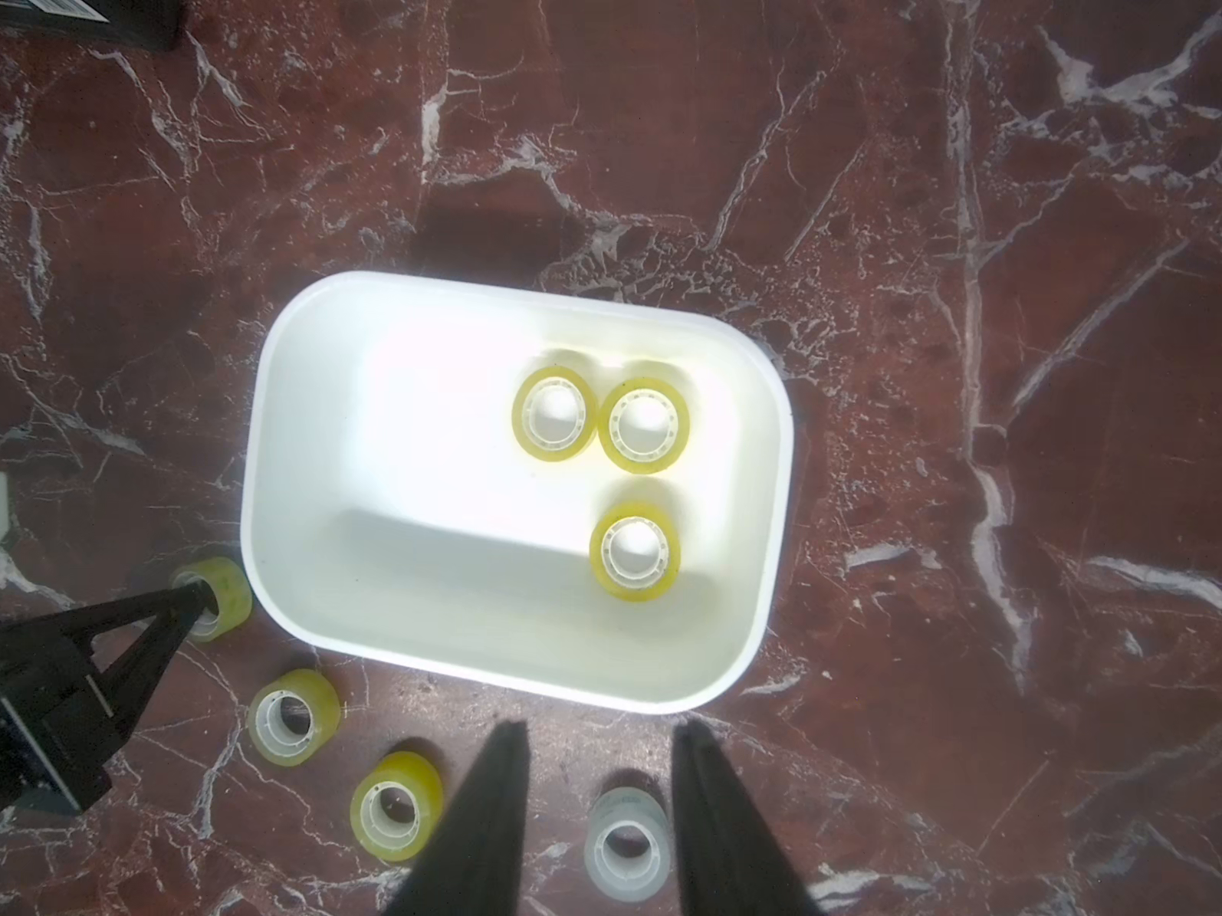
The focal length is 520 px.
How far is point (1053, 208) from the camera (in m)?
0.27
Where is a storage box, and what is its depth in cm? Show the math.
Location: (256, 477)
Endpoints: (246, 456), (783, 529)
Size in the image = √((783 − 246)² + (529 − 456)²) = 542 px
Real size ≈ 24.6 cm
Depth = focal length × real size ÷ size in the image = 520 × 24.6 ÷ 542 = 23.6 cm
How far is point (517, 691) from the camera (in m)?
0.30
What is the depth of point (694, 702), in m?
0.22
